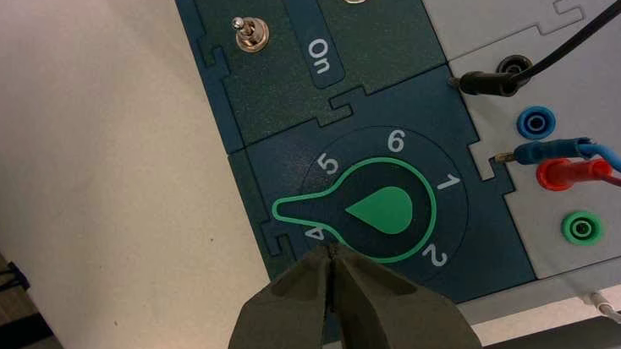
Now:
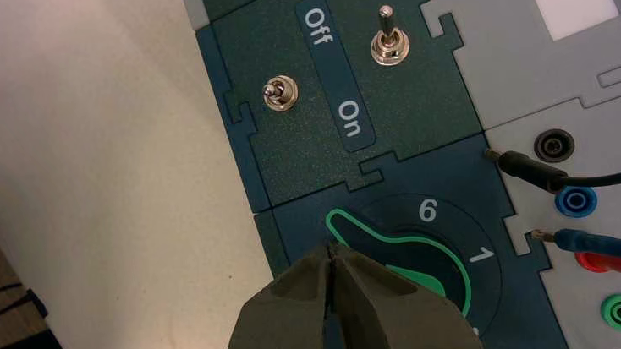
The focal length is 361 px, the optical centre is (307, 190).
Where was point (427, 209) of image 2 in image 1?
[395, 140]
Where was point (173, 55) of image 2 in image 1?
[152, 19]
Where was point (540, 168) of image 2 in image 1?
[493, 78]
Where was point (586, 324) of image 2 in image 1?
[549, 243]
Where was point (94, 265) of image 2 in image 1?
[75, 232]
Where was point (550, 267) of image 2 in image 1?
[513, 190]
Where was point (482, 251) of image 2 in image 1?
[449, 178]
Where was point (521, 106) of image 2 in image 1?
[482, 36]
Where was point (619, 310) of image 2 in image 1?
[578, 226]
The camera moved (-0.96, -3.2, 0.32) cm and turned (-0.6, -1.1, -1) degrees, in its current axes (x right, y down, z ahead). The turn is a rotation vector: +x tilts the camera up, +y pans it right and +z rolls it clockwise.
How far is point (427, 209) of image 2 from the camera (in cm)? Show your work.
Match in image 1: (395, 140)
Lens distortion: small
With the camera's turn undone = (395, 140) rotated by (0.6, 1.1, 1) degrees = (403, 138)
Shift in y = 138 - 209 = -71 px
Pixels from centre = 138 - 190 = -52 px
Depth = (focal length · move down - pixels from centre · move ahead) / shift = (361 · (-3.2) - (-52) · 0.32) / (-71) = (-1155.2 - (-16.64)) / (-71) = -1138.56 / (-71) = 16.0 cm
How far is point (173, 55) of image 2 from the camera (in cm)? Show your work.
Match in image 1: (152, 19)
Lens distortion: small
With the camera's turn undone = (152, 19) rotated by (0.6, 1.1, 1) degrees = (162, 13)
Shift in y = 13 - 55 = -42 px
Pixels from centre = 13 - 190 = -177 px
Depth = (focal length · move down - pixels from centre · move ahead) / shift = (361 · (-3.2) - (-177) · 0.32) / (-42) = (-1155.2 - (-56.64)) / (-42) = -1098.56 / (-42) = 26.2 cm
